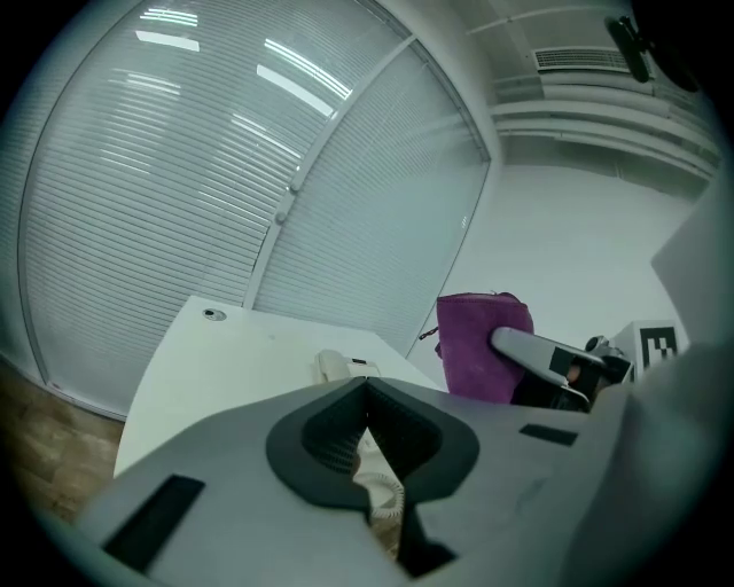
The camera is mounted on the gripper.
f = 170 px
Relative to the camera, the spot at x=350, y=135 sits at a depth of 20in.
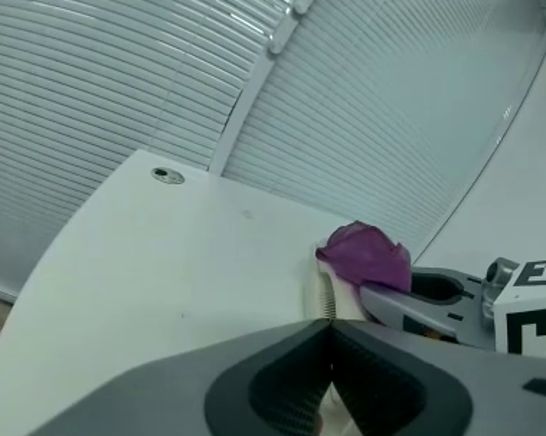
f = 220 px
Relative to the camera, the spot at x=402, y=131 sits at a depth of 24in.
